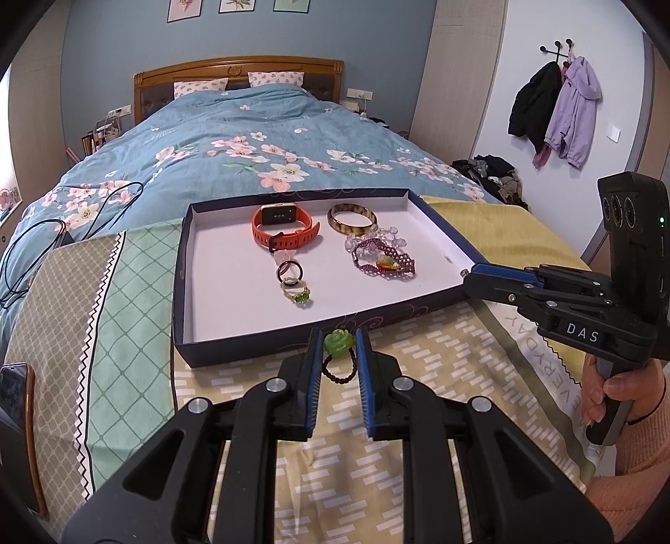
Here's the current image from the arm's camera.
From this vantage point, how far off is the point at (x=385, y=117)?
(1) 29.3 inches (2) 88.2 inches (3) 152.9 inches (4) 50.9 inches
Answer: 2
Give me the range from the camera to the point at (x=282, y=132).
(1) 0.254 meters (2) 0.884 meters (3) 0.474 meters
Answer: 2
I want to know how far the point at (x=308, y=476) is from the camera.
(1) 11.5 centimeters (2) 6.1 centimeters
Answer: 1
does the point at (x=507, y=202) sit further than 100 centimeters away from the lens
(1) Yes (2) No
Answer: 1
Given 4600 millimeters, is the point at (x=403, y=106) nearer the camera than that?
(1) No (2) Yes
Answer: 2
